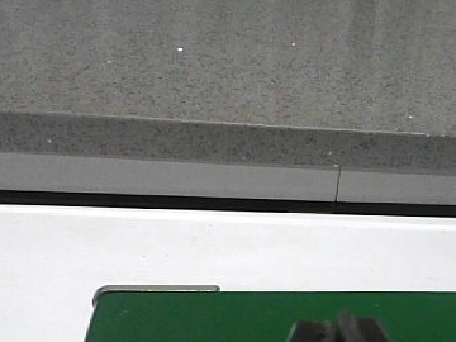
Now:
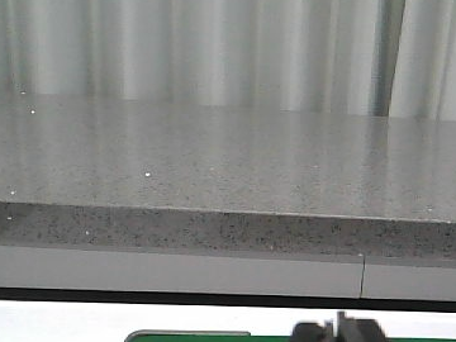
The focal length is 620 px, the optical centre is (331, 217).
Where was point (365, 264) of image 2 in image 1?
[340, 171]
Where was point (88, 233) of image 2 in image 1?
[50, 142]
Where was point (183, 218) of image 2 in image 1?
[149, 128]
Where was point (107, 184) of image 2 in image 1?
[65, 78]
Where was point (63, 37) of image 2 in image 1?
out of view
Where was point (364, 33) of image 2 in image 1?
out of view
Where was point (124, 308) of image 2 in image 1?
[97, 214]
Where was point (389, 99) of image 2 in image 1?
out of view
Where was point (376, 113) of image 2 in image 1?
out of view
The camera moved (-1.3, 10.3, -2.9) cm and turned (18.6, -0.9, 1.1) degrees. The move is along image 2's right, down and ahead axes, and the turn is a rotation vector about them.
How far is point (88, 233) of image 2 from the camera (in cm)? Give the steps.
Same point in image 1: (50, 142)
Lens distortion: small
With the camera's turn undone = (50, 142) rotated by (-18.6, 0.9, -1.1) degrees = (58, 351)
Parallax in y = 351 − 233 = 118 px
Pixels from centre = 351 − 217 = 134 px
Depth = (focal length × move down − pixels from centre × move ahead) ÷ parallax = (620 × 10.3 − 134 × (-2.9)) ÷ 118 = (6386 − (-388.6)) ÷ 118 = 6774.6 ÷ 118 = 57.4 cm
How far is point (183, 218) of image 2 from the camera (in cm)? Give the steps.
Same point in image 1: (149, 128)
Lens distortion: small
With the camera's turn undone = (149, 128) rotated by (-18.6, 0.9, -1.1) degrees = (159, 335)
Parallax in y = 335 − 218 = 117 px
Pixels from centre = 335 − 217 = 118 px
Depth = (focal length × move down − pixels from centre × move ahead) ÷ parallax = (620 × 10.3 − 118 × (-2.9)) ÷ 117 = (6386 − (-342.2)) ÷ 117 = 6728.2 ÷ 117 = 57.5 cm
